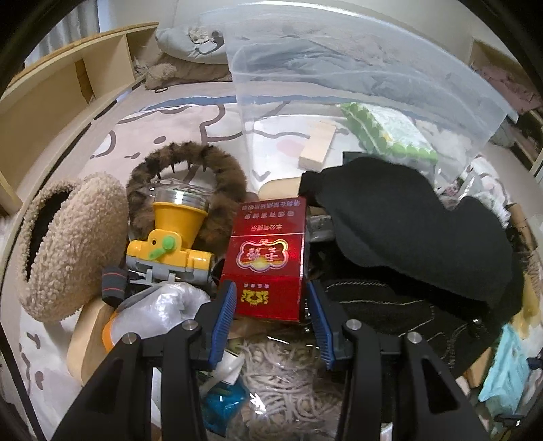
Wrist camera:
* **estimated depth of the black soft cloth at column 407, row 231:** 11.3 centimetres
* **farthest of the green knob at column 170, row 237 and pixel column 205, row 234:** pixel column 205, row 234
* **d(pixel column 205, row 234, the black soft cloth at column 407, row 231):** 15.3 centimetres
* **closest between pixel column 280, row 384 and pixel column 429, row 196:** pixel column 280, row 384
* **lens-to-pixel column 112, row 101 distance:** 45.7 centimetres
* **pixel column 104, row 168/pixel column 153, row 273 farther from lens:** pixel column 104, row 168
